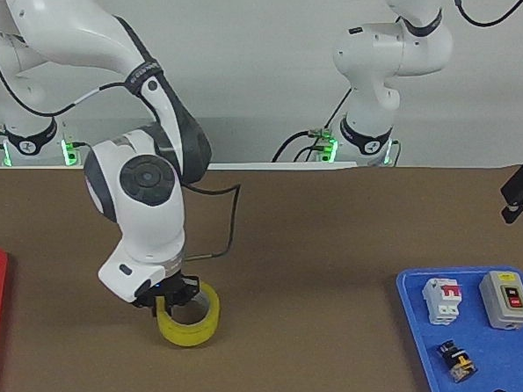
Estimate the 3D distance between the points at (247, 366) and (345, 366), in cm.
17.4
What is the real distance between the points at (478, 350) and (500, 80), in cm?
126.8
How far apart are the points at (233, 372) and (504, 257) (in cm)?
62.2
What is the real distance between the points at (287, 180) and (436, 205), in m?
0.329
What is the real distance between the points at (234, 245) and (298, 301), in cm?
18.1
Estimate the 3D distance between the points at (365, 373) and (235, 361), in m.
0.230
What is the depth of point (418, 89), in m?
1.844
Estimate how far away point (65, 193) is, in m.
1.199
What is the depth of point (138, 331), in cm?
99.3
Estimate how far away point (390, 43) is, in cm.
110.6
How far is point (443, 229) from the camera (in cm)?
114.4
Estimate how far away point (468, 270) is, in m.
1.054
